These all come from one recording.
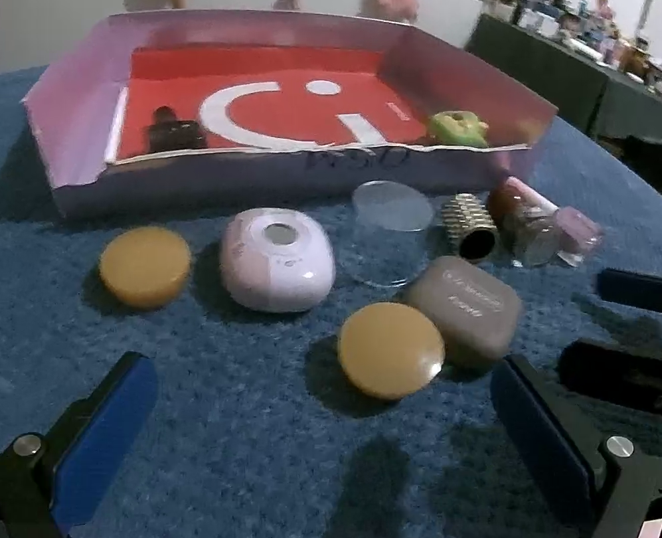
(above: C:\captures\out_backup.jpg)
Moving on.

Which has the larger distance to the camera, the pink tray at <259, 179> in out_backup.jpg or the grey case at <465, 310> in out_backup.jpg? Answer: pink tray
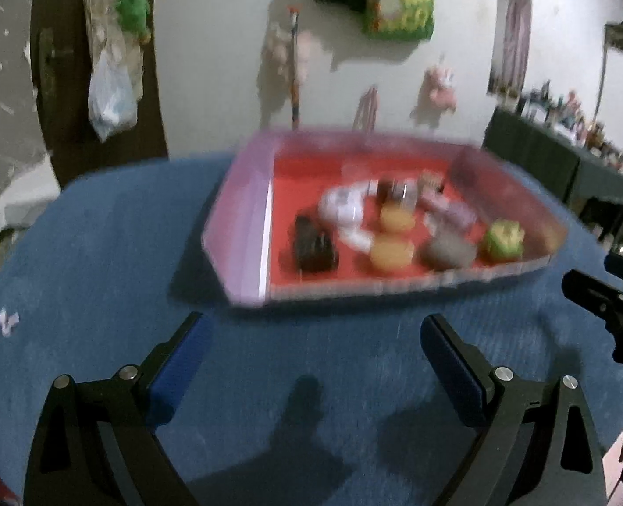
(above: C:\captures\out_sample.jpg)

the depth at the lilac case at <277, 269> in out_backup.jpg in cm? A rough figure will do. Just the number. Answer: 15
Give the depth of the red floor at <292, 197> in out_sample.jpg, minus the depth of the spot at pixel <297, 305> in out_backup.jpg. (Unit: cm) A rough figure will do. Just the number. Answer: 16
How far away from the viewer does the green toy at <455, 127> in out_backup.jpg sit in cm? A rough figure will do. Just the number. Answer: 27
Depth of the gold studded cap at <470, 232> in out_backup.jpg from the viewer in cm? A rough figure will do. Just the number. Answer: 19
